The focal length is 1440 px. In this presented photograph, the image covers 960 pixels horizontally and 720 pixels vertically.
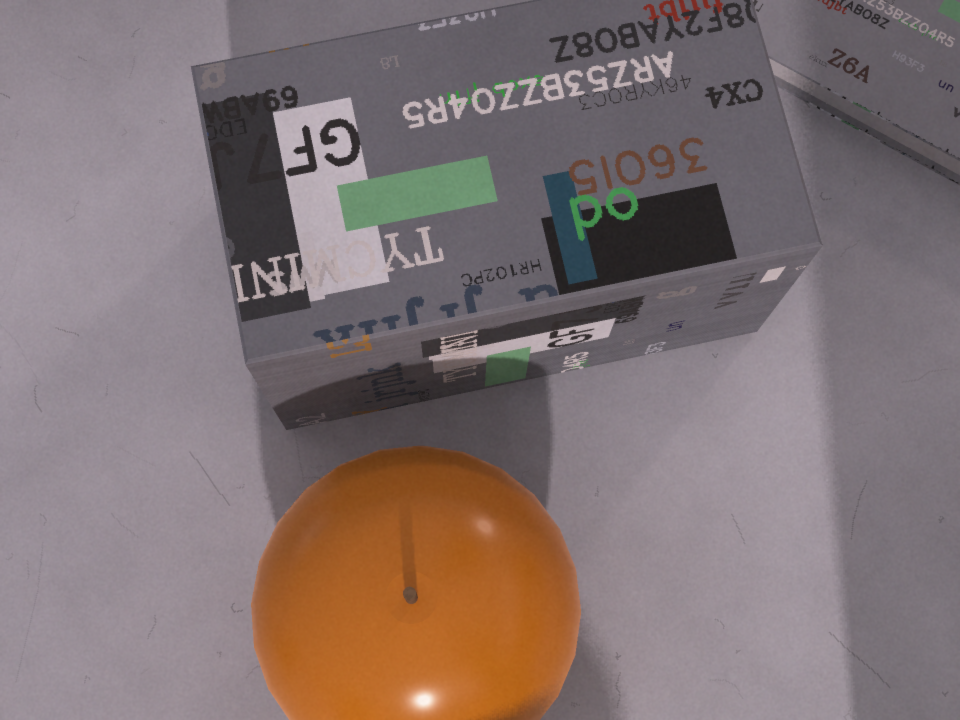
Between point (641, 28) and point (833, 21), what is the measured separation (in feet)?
0.284

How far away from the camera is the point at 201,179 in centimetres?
37.0

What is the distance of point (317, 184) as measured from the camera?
29.6 centimetres

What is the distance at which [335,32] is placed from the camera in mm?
380

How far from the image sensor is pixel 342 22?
1.249 feet

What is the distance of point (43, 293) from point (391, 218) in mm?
115

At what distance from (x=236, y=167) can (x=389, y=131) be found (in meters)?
0.032

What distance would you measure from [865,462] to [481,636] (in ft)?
0.401

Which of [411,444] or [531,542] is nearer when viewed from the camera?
[531,542]

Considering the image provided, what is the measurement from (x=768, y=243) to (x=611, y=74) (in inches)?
1.91

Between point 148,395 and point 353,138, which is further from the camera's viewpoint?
point 148,395

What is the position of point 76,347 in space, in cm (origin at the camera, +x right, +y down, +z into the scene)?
(-10.0, -0.3, 35.9)

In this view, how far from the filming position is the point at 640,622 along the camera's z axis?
34.4 centimetres

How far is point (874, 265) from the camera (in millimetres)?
366

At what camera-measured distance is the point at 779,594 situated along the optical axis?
346 millimetres

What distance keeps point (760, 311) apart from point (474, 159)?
0.085 meters

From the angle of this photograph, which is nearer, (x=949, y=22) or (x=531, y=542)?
(x=531, y=542)

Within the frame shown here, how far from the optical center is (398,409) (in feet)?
1.168

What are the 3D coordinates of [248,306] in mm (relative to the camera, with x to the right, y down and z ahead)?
(-46, -11, 289)

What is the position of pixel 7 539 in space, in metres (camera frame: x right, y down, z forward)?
(-0.114, 0.043, 0.347)

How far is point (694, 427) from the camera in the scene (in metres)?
0.356
